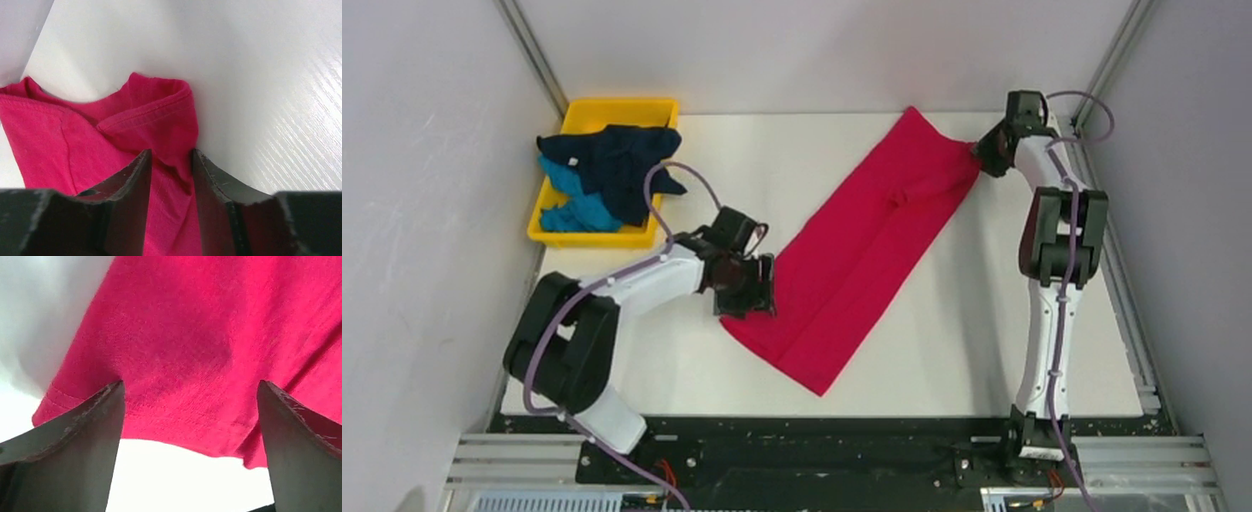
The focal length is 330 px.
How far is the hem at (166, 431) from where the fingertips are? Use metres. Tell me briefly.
My estimate: 0.059 meters.
